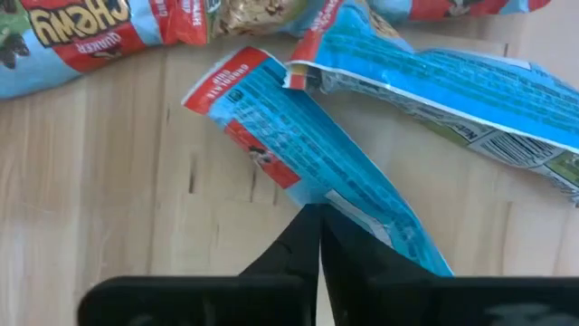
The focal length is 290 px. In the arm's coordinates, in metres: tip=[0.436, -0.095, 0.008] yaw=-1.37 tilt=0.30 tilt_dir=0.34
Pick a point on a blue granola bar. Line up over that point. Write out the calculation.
Blue granola bar: pixel (308, 163)
Where the gripper would land: (317, 206)
Error right in the image: about -0.004 m
Error up in the image: about 0.020 m
Image right, in the arm's axes = (cos(yaw), sin(yaw)) = (cos(-1.37), sin(-1.37)) = (0.199, -0.980)
Image up, in the arm's axes = (-sin(yaw), cos(yaw)) = (0.980, 0.199)
Move = error right * image right + error up * image up = -0.004 * (0.199, -0.980) + 0.020 * (0.980, 0.199) = (0.019, 0.008) m
New position = tip + move = (0.436, -0.095) + (0.019, 0.008) = (0.455, -0.087) m
Length of the move = sqrt(0.019^2 + 0.008^2) = 0.021 m
Lined up before moving (within 0.02 m)? 0.021 >= 0.02, so no
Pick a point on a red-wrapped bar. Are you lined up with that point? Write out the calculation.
Red-wrapped bar: pixel (117, 28)
Where the gripper would land: (317, 206)
Error right in the image: about -0.074 m
Error up in the image: about 0.068 m
Image right, in the arm's axes = (cos(yaw), sin(yaw)) = (cos(-1.37), sin(-1.37)) = (0.199, -0.980)
Image up, in the arm's axes = (-sin(yaw), cos(yaw)) = (0.980, 0.199)
Move = error right * image right + error up * image up = -0.074 * (0.199, -0.980) + 0.068 * (0.980, 0.199) = (0.052, 0.086) m
New position = tip + move = (0.436, -0.095) + (0.052, 0.086) = (0.488, -0.009) m
Length of the move = sqrt(0.052^2 + 0.086^2) = 0.100 m
Lined up (within 0.02 m)? 0.100 >= 0.02, so no
